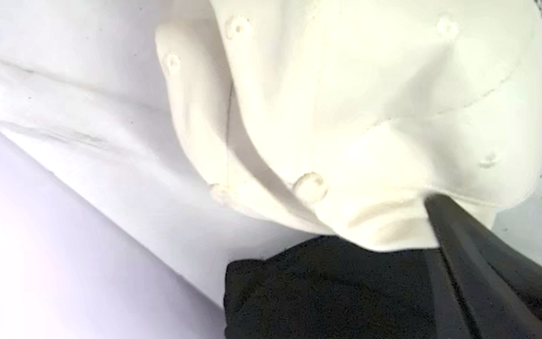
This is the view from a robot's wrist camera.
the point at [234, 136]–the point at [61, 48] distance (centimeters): 17.2
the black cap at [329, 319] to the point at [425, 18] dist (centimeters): 25.3
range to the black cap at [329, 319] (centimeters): 36.8
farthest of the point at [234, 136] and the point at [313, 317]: point at [313, 317]
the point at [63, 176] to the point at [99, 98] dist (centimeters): 10.4
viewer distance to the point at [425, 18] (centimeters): 17.0
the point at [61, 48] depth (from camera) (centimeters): 29.6
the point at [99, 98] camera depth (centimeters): 32.3
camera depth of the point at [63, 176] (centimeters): 38.3
